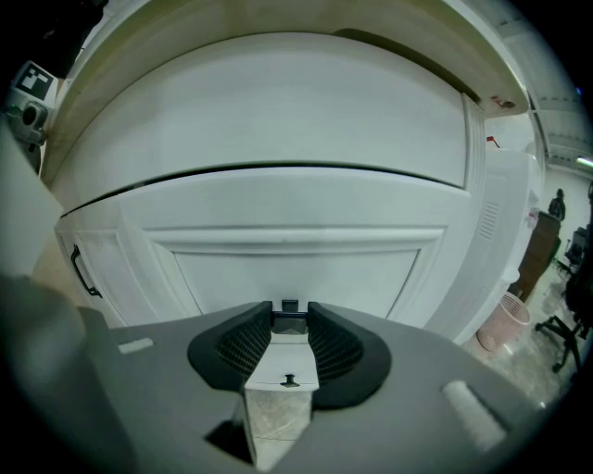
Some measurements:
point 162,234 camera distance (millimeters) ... 126
